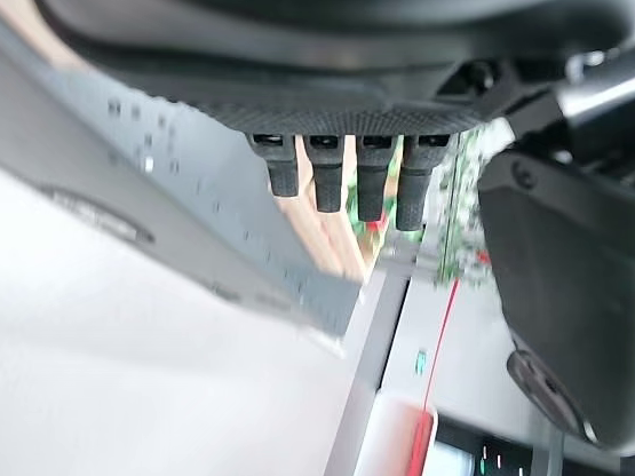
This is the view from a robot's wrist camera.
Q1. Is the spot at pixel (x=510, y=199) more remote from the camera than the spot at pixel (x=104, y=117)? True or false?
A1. false

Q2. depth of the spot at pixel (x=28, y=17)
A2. 241 millimetres

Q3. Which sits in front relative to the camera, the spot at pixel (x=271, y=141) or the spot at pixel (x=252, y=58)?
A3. the spot at pixel (x=252, y=58)

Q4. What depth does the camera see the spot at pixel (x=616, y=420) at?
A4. 67 millimetres

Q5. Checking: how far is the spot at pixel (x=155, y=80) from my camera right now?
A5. 58 millimetres

